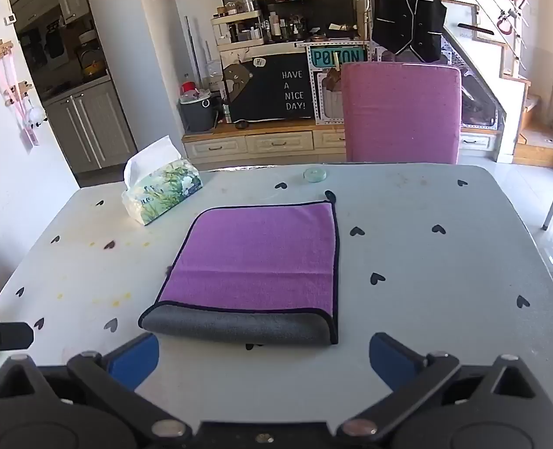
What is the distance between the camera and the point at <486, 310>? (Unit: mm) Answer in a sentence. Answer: From the lens, the point at <486, 310> is about 401 mm away.
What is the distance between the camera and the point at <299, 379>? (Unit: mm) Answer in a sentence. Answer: From the lens, the point at <299, 379> is about 374 mm away.
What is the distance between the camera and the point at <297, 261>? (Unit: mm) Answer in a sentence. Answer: From the lens, the point at <297, 261> is about 532 mm away.
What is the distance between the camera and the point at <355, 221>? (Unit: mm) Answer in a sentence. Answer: From the lens, the point at <355, 221> is about 597 mm away.
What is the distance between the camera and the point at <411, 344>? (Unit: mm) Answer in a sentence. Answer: From the lens, the point at <411, 344> is about 387 mm away.
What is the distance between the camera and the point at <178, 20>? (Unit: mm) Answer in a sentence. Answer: From the lens, the point at <178, 20> is about 2125 mm away.
